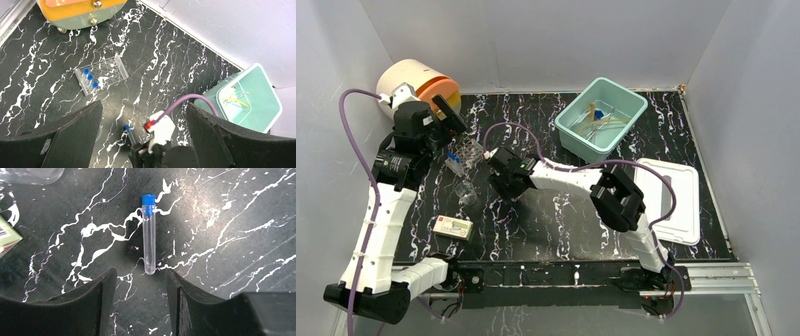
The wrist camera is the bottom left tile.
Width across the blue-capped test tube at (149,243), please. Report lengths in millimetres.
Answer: 13
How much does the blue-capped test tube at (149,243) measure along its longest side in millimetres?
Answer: 90
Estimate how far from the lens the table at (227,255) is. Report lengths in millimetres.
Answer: 165
